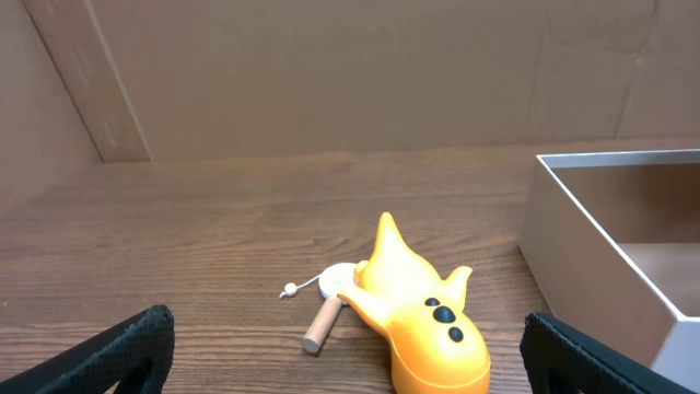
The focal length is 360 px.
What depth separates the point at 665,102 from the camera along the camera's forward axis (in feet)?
1.800

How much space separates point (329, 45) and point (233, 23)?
0.481ft

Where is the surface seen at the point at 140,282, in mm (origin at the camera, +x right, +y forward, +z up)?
(-220, 368, -88)

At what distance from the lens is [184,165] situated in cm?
62.8

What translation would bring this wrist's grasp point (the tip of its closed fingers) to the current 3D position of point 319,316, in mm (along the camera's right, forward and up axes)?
(-25, 197, -64)

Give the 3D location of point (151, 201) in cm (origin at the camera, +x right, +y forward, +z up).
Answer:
(-29.6, 52.3, -0.5)

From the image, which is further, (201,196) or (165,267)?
(201,196)

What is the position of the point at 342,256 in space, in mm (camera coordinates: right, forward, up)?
(-9, 381, -62)

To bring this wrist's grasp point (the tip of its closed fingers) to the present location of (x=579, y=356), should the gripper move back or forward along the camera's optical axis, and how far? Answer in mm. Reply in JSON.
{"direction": "back", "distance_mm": 23}

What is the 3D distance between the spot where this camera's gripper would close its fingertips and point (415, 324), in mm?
140

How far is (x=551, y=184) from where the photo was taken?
0.294 m

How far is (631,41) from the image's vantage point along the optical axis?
50.8 centimetres

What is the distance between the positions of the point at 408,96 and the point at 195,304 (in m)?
0.425

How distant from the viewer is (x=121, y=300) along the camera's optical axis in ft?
1.141

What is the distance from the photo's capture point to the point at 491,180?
1.631ft

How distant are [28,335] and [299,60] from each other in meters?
0.459

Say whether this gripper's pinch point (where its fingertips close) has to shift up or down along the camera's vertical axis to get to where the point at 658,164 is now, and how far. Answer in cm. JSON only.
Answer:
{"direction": "up", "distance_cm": 6.4}

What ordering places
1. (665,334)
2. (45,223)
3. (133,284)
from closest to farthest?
(665,334) → (133,284) → (45,223)

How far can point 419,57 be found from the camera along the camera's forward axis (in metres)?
0.535

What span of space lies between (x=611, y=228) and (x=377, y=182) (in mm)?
282

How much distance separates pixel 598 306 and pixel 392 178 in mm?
329

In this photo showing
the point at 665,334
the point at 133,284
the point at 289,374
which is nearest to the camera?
the point at 665,334

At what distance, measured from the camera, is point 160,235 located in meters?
0.443

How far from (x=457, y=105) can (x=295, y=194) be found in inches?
11.59

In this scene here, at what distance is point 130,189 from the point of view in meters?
0.563

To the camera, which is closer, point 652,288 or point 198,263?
point 652,288

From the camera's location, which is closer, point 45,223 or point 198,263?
point 198,263
